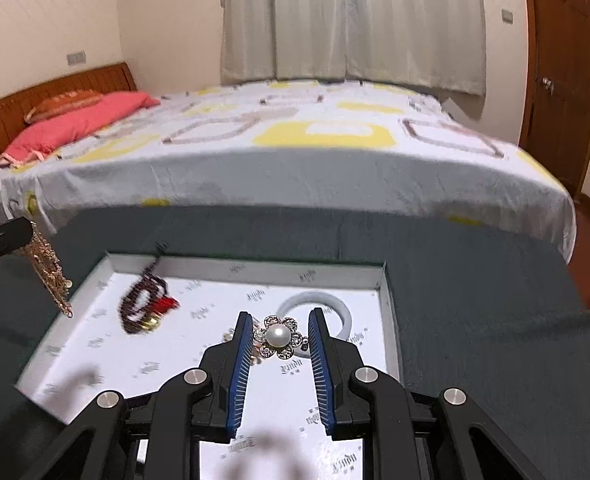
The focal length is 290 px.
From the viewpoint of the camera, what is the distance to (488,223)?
420 millimetres

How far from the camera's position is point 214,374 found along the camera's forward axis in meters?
0.077

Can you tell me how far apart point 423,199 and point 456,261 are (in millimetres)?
135

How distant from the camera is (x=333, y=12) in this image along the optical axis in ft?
4.210

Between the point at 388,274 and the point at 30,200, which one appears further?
the point at 30,200

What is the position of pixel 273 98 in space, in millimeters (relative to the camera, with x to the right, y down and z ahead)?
(-80, -550, 1047)

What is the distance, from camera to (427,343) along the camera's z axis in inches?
9.12

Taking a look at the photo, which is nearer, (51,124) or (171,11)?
(51,124)

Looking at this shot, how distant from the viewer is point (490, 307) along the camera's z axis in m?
0.261

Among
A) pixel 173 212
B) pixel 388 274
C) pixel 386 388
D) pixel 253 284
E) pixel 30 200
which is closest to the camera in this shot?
pixel 386 388

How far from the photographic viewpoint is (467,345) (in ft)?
0.729

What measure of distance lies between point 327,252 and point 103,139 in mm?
906

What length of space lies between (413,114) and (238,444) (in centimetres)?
87.6

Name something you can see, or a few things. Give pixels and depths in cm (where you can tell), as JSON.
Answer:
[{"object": "dark red bead bracelet", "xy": [141, 305]}, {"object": "pearl flower brooch", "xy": [280, 336], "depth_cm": 12.0}, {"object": "white bangle", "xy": [316, 300]}, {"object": "shallow white tray", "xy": [249, 269], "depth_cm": 29.4}]

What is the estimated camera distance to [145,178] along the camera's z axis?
0.531 m

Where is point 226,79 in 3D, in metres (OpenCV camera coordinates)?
(-0.434, -1.052, 1.676)

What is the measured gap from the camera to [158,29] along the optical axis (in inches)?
60.38

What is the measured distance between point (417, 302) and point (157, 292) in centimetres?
27.2
